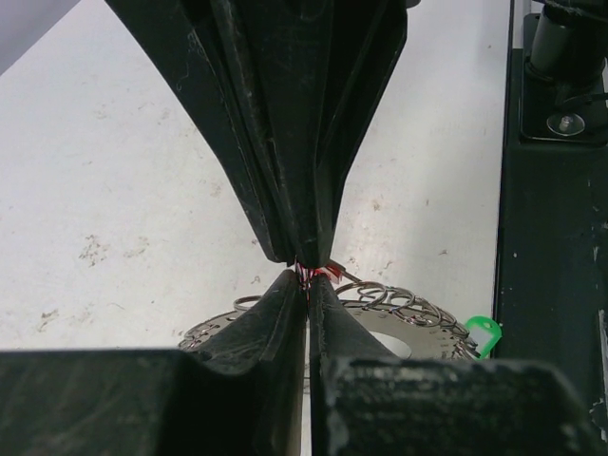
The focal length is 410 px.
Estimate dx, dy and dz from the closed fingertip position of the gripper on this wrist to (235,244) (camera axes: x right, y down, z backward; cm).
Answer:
(-6.0, -0.4, -20.9)

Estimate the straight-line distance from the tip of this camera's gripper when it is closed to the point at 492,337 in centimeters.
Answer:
17.8

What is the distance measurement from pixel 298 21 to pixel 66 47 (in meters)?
0.718

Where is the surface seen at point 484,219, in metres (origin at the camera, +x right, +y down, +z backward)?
(0.144, -0.006, -0.323)

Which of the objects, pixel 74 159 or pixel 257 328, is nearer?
pixel 257 328

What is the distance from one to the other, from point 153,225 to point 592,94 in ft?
1.332

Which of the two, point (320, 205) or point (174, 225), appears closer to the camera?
point (320, 205)

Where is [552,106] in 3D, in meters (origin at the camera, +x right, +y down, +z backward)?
(0.227, -0.110, -0.364)

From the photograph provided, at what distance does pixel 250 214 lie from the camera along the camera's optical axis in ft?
0.377

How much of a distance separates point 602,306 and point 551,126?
0.168m

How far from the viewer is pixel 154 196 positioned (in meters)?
0.414

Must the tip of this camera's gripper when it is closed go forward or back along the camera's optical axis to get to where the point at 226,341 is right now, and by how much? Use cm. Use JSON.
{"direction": "back", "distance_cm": 6.6}

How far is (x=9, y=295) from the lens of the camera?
0.378 meters

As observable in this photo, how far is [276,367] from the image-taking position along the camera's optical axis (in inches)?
2.95

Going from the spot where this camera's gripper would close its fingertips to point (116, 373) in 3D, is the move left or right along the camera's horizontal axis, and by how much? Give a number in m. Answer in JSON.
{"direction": "left", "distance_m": 0.016}

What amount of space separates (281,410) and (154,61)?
7.8 cm

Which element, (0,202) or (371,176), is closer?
(371,176)

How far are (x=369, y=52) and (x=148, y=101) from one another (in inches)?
18.47

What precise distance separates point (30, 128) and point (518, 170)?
1.861ft

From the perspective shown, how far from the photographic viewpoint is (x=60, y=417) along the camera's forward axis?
0.031 m

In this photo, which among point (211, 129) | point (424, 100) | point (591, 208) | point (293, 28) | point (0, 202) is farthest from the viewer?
point (0, 202)

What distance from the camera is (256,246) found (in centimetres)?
35.2

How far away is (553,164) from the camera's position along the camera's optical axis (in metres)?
0.336

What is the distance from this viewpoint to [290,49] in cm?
7.7

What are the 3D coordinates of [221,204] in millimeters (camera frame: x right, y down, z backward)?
(-76, -22, -389)

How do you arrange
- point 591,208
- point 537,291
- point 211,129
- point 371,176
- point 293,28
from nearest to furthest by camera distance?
point 293,28, point 211,129, point 537,291, point 591,208, point 371,176

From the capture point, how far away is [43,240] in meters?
0.410
